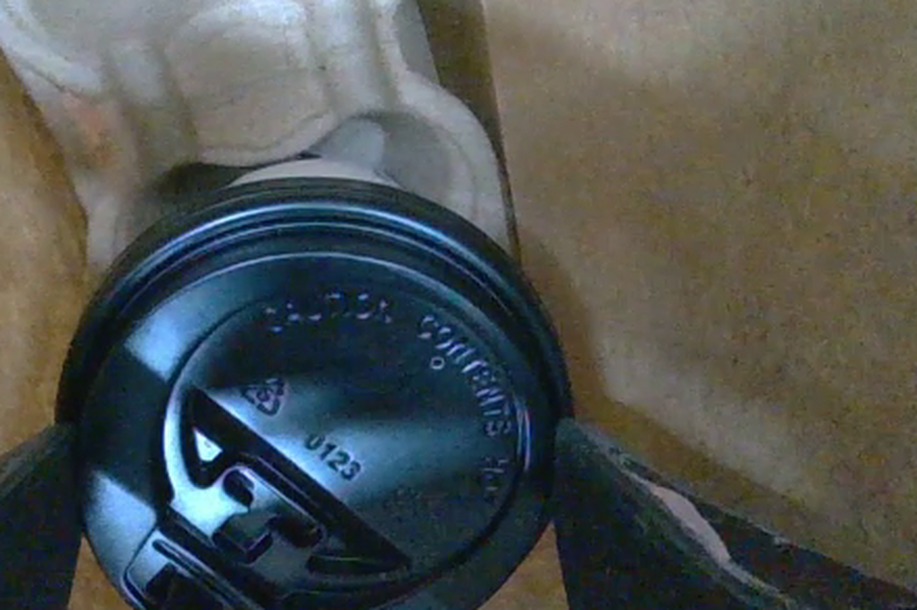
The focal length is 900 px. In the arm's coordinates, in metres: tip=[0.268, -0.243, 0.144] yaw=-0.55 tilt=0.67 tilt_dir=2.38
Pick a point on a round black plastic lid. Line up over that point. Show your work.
Round black plastic lid: at (317, 425)
Going straight down, the gripper lands at: (317, 435)
Gap right in the image ~ 0.005 m
Gap up in the image ~ 0.011 m
Image right, in the arm's axes = (cos(yaw), sin(yaw)) = (cos(-0.55), sin(-0.55)) = (0.853, -0.523)
Image up, in the arm's axes = (-sin(yaw), cos(yaw)) = (0.523, 0.853)
Move = gap right * image right + gap up * image up = 0.005 * (0.853, -0.523) + 0.011 * (0.523, 0.853) = (0.010, 0.007) m
Target = tip + move = (0.268, -0.243) + (0.010, 0.007) = (0.278, -0.236) m
Length of the move = sqrt(0.010**2 + 0.007**2) = 0.012 m
Lined up before moving (within 0.02 m)? 0.012 < 0.02, so yes
